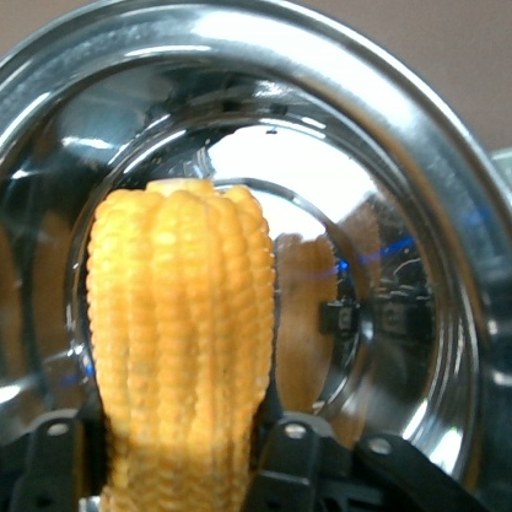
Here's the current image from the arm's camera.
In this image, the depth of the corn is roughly 0.116 m.
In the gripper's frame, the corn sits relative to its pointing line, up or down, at 0.039 m up.
